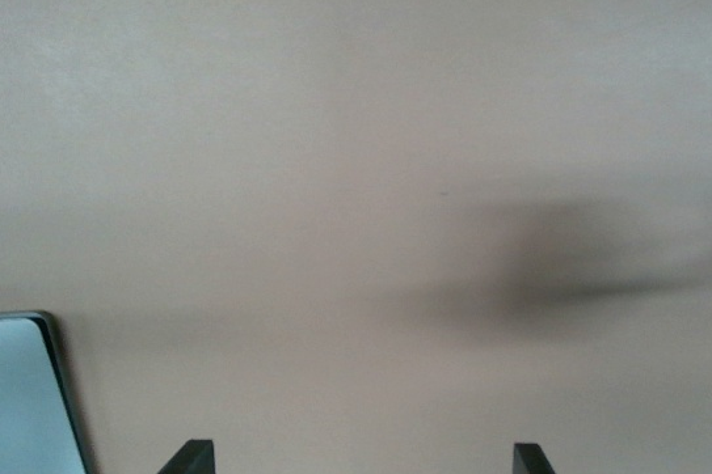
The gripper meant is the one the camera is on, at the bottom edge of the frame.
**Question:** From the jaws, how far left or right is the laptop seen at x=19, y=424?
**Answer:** 31.5 centimeters left.

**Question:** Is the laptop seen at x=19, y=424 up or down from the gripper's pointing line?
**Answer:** Down.

